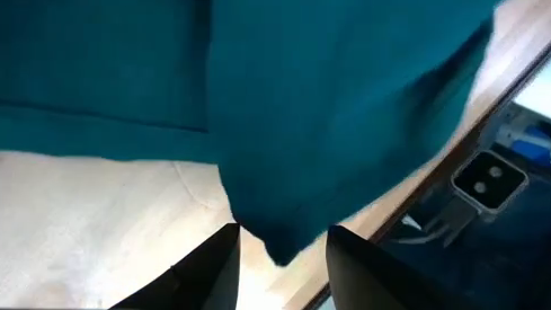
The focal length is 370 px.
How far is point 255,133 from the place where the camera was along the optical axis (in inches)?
4.64

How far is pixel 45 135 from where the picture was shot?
8.2 cm

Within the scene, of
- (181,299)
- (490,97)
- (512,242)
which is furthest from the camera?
(512,242)

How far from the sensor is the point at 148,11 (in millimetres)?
84

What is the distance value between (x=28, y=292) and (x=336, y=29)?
4.71 inches

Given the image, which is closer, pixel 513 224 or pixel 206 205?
pixel 206 205

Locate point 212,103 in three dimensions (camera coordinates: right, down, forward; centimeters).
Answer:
(-1.9, -1.5, 10.8)

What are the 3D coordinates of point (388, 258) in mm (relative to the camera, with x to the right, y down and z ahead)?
(25, 23, 83)

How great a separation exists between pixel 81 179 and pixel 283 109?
0.205 feet

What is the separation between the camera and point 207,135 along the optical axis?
117 millimetres

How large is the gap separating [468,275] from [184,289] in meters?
0.658

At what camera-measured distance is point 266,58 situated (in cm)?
10.4

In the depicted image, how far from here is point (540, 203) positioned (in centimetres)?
64.6

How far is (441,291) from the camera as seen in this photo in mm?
68

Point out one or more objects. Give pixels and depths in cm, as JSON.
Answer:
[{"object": "towel", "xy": [273, 238], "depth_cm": 13.6}]

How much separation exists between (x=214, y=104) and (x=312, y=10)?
0.037 meters

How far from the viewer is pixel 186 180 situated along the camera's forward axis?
0.404 feet

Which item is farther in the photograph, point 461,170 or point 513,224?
point 513,224
